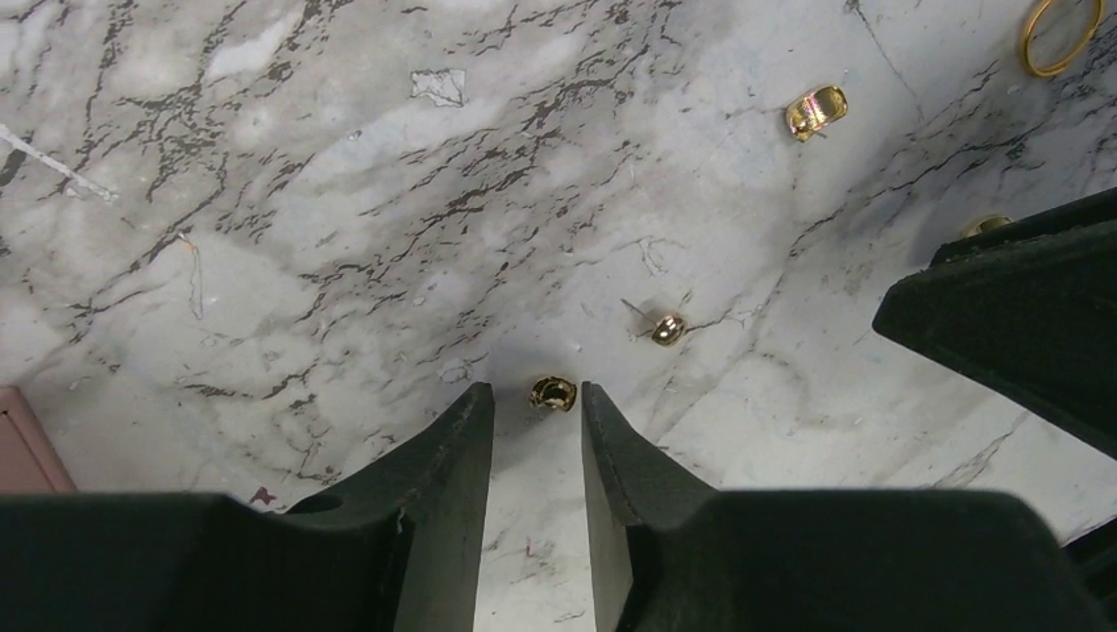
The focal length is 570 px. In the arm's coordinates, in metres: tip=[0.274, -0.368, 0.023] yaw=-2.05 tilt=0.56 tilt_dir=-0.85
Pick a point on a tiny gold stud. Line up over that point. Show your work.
Tiny gold stud: pixel (552, 391)
Going straight down, the gripper lands at: (532, 386)
Gap right in the picture ≈ 0.005 m
Gap up in the picture ≈ -0.002 m
Picture right, in the arm's axes = (cos(yaw), sin(yaw)) = (cos(-2.05), sin(-2.05)) = (-0.461, -0.887)
Picture up, in the arm's axes = (-sin(yaw), cos(yaw)) = (0.887, -0.461)
Move = gap right × picture right + gap up × picture up = 0.005 × (-0.461, -0.887) + (-0.002) × (0.887, -0.461) = (-0.004, -0.004) m
Goal = tip + move = (0.274, -0.368) + (-0.004, -0.004) = (0.270, -0.372) m
Distance to move = √((-0.004)² + (-0.004)²) = 0.006 m
Lined up already (within 0.02 m)? 0.006 < 0.02, so yes
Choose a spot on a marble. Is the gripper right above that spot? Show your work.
Marble: pixel (354, 246)
Going straight down, the gripper lands at: (532, 386)
Gap right in the picture ≈ -0.040 m
Gap up in the picture ≈ 0.041 m
Picture right, in the arm's axes = (cos(yaw), sin(yaw)) = (cos(-2.05), sin(-2.05)) = (-0.461, -0.887)
Picture up, in the arm's axes = (-sin(yaw), cos(yaw)) = (0.887, -0.461)
Move = gap right × picture right + gap up × picture up = -0.040 × (-0.461, -0.887) + 0.041 × (0.887, -0.461) = (0.055, 0.017) m
Goal = tip + move = (0.274, -0.368) + (0.055, 0.017) = (0.329, -0.351) m
Distance to move = √(0.055² + 0.017²) = 0.058 m
Lined up (within 0.02 m)? 0.058 ≥ 0.02, so no
